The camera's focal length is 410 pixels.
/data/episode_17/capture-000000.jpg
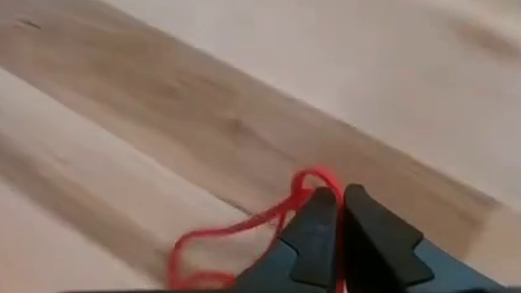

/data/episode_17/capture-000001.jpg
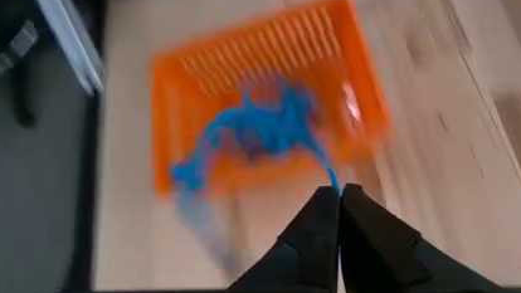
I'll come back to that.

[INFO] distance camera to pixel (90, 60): 15.8 inches
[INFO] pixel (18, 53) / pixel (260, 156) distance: 70.5 inches
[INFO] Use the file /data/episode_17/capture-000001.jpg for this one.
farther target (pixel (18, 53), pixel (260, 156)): pixel (18, 53)
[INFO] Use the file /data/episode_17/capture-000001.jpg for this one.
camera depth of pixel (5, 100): 69.9 inches
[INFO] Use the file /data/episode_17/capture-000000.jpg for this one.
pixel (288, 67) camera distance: 5.3 inches
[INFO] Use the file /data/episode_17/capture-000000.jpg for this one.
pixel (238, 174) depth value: 5.7 inches
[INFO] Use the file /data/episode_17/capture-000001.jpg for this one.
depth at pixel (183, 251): 12.1 inches
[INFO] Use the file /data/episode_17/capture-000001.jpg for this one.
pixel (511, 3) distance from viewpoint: 11.1 inches
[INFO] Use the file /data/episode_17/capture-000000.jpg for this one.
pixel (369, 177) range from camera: 5.0 inches
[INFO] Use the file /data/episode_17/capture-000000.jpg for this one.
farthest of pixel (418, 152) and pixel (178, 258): pixel (178, 258)
